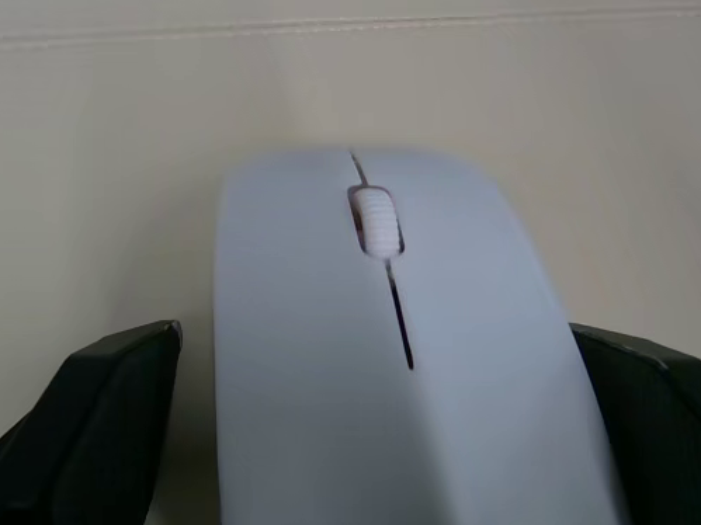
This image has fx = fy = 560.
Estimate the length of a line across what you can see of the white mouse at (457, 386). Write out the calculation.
Actual span ≈ 5.6 cm
Opposite edges: (216, 393), (588, 383)
Span in the image = √((588 - 216)² + (393 - 383)²) = 372 px
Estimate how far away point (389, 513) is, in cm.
6.8
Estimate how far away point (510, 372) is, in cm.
8.1
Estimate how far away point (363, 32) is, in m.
0.157
